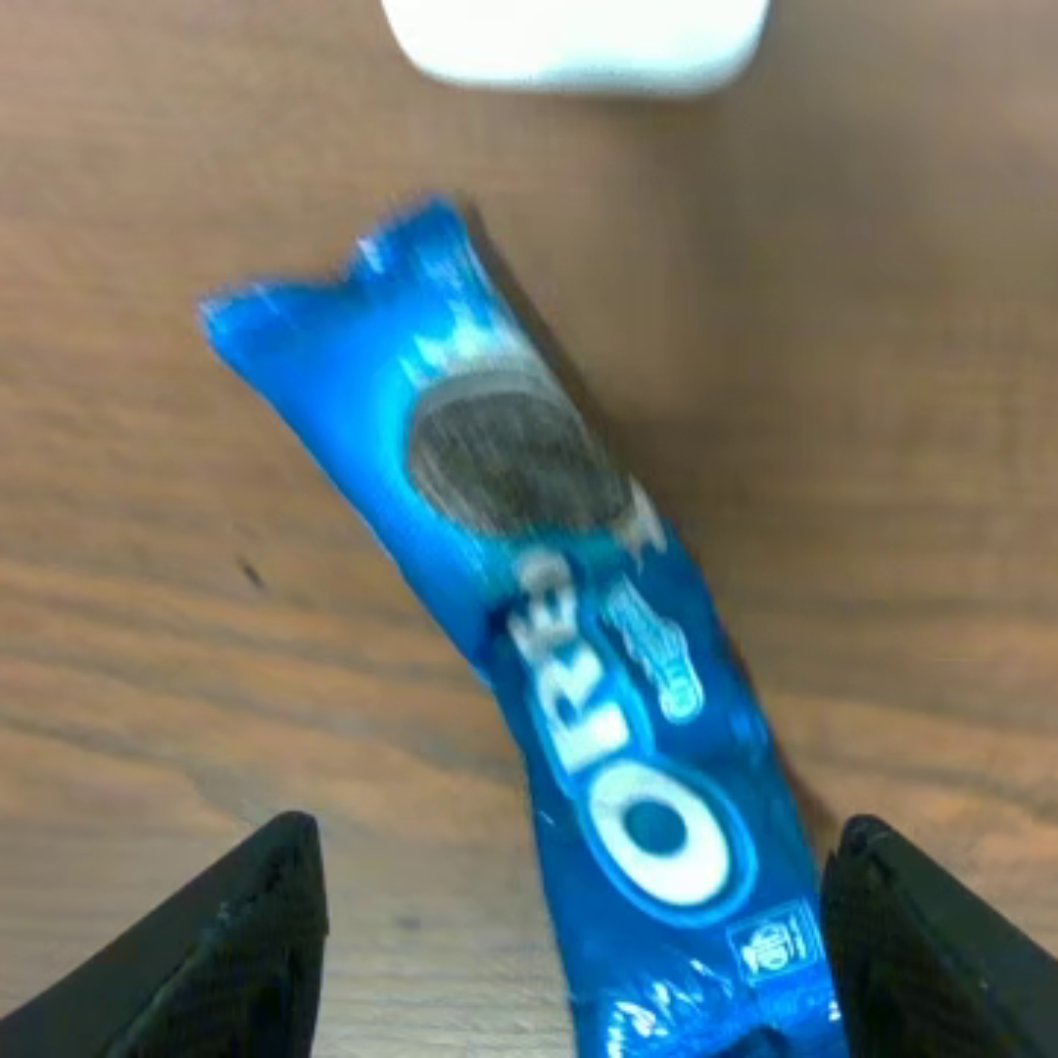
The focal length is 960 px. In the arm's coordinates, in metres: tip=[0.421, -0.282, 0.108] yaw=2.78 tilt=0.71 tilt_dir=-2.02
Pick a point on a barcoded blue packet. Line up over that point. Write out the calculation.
Barcoded blue packet: at (389, 357)
Where the gripper would land: (527, 828)
Gap right in the picture ≈ -0.029 m
Gap up in the picture ≈ 0.088 m
Picture right, in the arm's axes = (cos(yaw), sin(yaw)) = (cos(2.78), sin(2.78)) = (-0.935, 0.354)
Picture up, in the arm's axes = (-sin(yaw), cos(yaw)) = (-0.354, -0.935)
Move = gap right * picture right + gap up * picture up = -0.029 * (-0.935, 0.354) + 0.088 * (-0.354, -0.935) = (-0.004, -0.093) m
Target = tip + move = (0.421, -0.282) + (-0.004, -0.093) = (0.417, -0.375) m
Length of the move = sqrt((-0.004)^2 + (-0.093)^2) = 0.093 m
Lined up before moving (within 0.02 m)? 0.093 >= 0.02, so no
